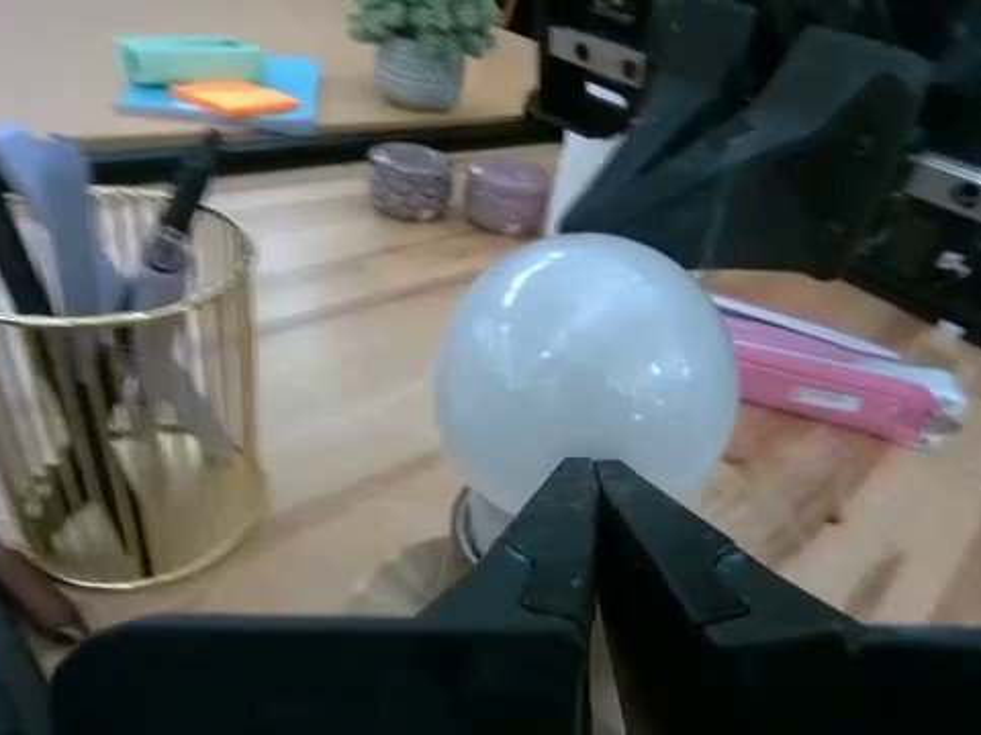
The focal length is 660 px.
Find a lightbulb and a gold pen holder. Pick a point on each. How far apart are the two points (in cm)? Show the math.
Lightbulb: at (589, 360), depth ≈ 11.9 cm
Gold pen holder: at (111, 390), depth ≈ 16.5 cm
Gap in the image plane ≈ 11.5 cm
Depth gap = 16.5 - 11.9 = 4.6 cm
Straight-line distance = sqrt(gap in the image plane^2 + depth gap^2) = sqrt(11.5^2 + 4.6^2) = 12.4 cm
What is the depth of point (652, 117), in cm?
15.9
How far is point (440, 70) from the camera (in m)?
0.645
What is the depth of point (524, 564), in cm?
6.8
